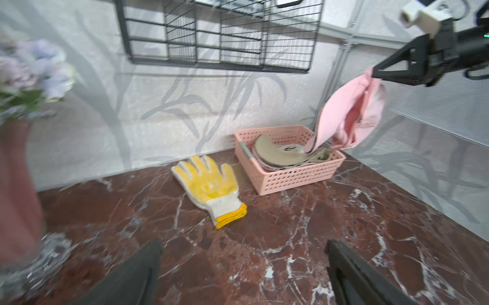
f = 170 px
I need the width of the glove.

approx. 13.2 cm

So how far is the glove at x=211, y=188 from the basket at x=269, y=182?

approx. 14.7 cm

Looking at this photo, what's the depth of the glove?

approx. 43.9 cm

